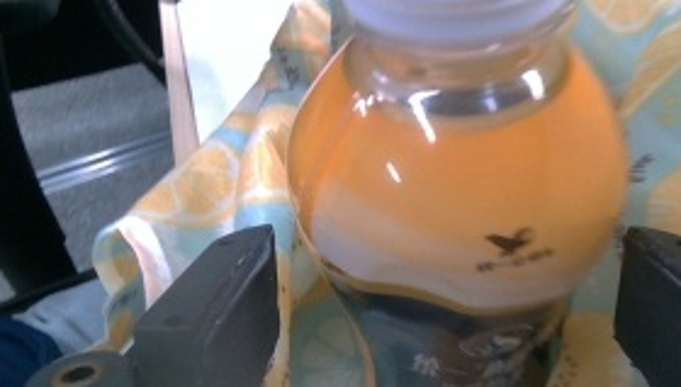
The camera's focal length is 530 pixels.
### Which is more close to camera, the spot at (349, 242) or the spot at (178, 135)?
spot at (349, 242)

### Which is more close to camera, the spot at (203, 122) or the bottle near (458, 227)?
bottle near (458, 227)

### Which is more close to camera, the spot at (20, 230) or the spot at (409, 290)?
spot at (409, 290)

